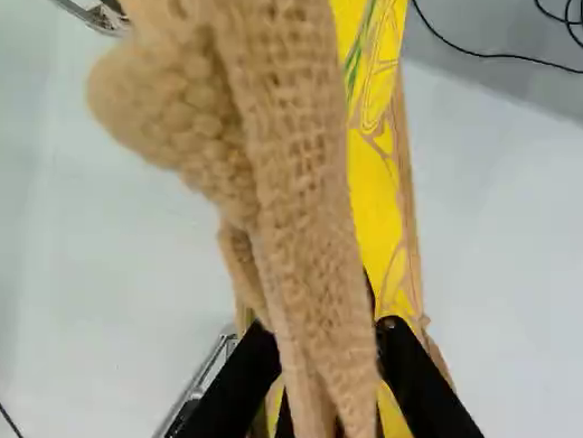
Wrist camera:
1. How much further from the camera does the spot at (x=118, y=205) appear to be than the spot at (x=444, y=76)?
around 0.200 meters
2. Along the viewing direction, how far away is the spot at (x=566, y=216)?
around 0.690 meters
3. Could you figure out which of the spot at (x=502, y=62) and the spot at (x=428, y=403) is farther away?
the spot at (x=502, y=62)
4. Assess if the spot at (x=159, y=370) is at a larger distance from the camera than the spot at (x=82, y=58). Reply YES or NO.
YES
5. how far is the spot at (x=428, y=403) from the spot at (x=82, y=58) in real life
around 1.104 meters
6. In the actual world, the spot at (x=444, y=76) is how far from the spot at (x=502, y=62)?
around 0.166 meters
7. So how far is the spot at (x=566, y=216) from the spot at (x=118, y=205)?
around 1.357 meters
